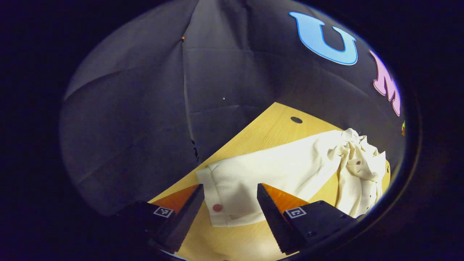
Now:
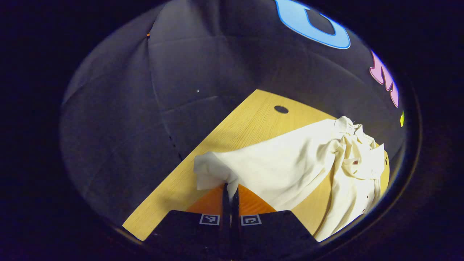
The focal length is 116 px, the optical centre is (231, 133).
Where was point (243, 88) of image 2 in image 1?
[263, 100]
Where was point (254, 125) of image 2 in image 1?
[274, 130]
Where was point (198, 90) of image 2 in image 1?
[223, 98]
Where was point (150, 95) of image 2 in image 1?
[182, 96]
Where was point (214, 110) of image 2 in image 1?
[236, 117]
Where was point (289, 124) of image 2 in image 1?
[303, 132]
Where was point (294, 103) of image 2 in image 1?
[307, 115]
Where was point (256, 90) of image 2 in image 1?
[275, 102]
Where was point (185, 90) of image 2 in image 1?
[213, 96]
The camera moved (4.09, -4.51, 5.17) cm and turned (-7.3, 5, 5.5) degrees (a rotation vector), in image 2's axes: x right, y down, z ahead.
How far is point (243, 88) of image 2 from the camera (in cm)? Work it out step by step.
Match in image 1: (263, 100)
Lens distortion: too large to triangulate
Depth: about 48.2 cm
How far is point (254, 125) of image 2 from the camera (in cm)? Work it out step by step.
Match in image 1: (274, 130)
Lens distortion: small
With the camera's turn undone = (274, 130) rotated by (7.3, -5, -5.5) degrees = (262, 112)
Shift in y = 112 - 125 = -13 px
Pixels from centre = 112 - 133 = -21 px
Depth = (focal length * move down - pixels from centre * move ahead) / shift = (116 * (-4.51) - (-21) * 5.17) / (-13) = (-523.16 - (-108.57)) / (-13) = -414.59 / (-13) = 31.9 cm
